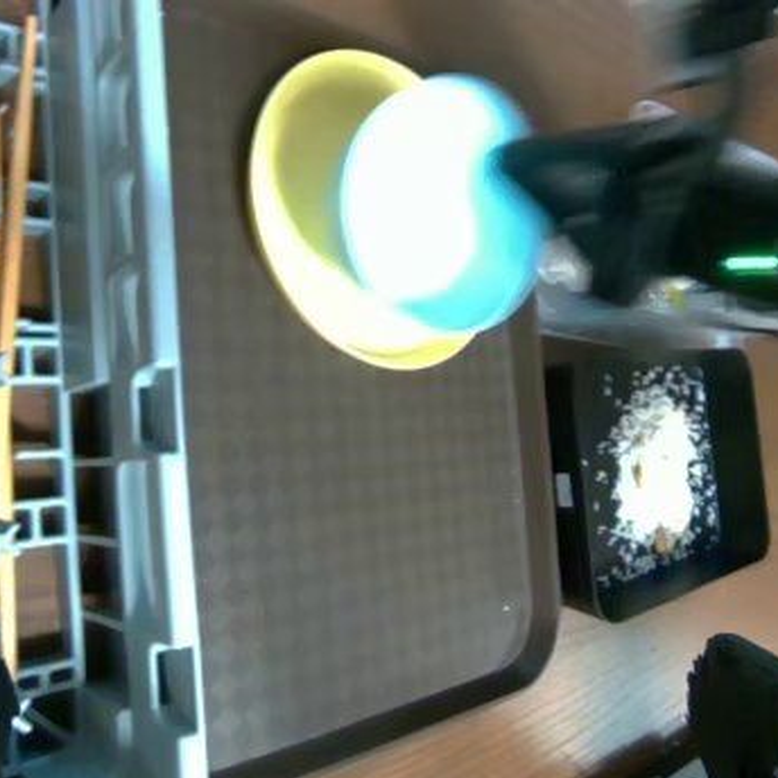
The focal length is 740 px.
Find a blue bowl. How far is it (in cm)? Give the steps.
Position in the image: (435, 206)
Endpoints: (415, 83), (462, 328)
Span in the image = sqrt((462 - 415)^2 + (328 - 83)^2) = 249 px
Real span: about 12.6 cm
Distance from the camera = focal length * real span / span in the image = 740 * 12.6 / 249 = 37.4 cm
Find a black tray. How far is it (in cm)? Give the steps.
Position in the image: (736, 485)
Endpoints: (650, 362), (668, 601)
Span in the image = sqrt((668 - 650)^2 + (601 - 362)^2) = 240 px
Real span: about 19.5 cm
Distance from the camera = focal length * real span / span in the image = 740 * 19.5 / 240 = 60.1 cm
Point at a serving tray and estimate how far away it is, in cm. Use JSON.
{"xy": [340, 498], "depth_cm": 40.9}
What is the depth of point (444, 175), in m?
0.388
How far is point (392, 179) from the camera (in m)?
0.382
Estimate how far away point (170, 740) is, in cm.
24.8
